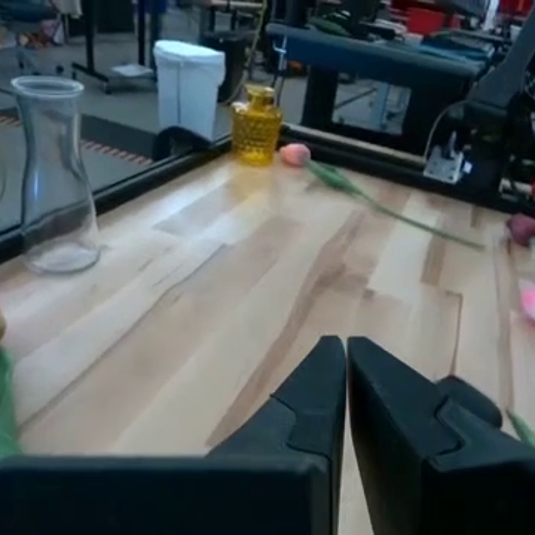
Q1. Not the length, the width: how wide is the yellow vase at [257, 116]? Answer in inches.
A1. Roughly 2.6 in.

